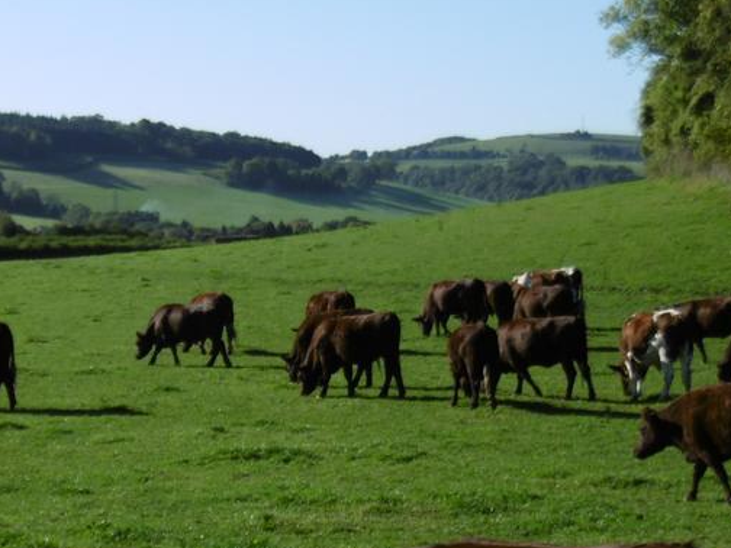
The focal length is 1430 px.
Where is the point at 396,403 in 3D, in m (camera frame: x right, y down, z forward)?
(0.57, 2.37, 26.05)

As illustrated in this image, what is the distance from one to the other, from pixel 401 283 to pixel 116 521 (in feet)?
104

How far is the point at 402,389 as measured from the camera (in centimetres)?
2696

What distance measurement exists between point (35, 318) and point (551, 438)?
22.9 m

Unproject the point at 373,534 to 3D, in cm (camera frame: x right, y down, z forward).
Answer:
(8, 274, 1493)

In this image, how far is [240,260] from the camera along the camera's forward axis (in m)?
55.0

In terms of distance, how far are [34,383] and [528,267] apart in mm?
23425

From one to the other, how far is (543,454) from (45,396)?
11.1m

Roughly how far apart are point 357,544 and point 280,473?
4.71 m

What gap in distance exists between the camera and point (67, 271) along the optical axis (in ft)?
176

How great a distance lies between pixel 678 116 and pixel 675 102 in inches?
49.7

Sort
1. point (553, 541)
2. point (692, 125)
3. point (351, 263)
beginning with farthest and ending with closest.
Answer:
1. point (692, 125)
2. point (351, 263)
3. point (553, 541)

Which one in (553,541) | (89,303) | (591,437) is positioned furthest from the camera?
(89,303)

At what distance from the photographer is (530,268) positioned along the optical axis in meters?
48.8

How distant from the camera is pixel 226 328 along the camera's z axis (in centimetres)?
3532

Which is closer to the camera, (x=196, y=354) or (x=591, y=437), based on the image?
(x=591, y=437)

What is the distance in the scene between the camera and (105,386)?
28.5 m

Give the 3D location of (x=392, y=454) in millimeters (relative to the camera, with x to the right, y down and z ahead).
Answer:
(378, 2545, 20078)

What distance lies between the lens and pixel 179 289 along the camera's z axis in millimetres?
47172

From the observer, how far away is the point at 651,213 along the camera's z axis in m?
57.4

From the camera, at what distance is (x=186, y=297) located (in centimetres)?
4508

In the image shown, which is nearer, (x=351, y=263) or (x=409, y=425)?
(x=409, y=425)

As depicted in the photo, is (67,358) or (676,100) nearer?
(67,358)
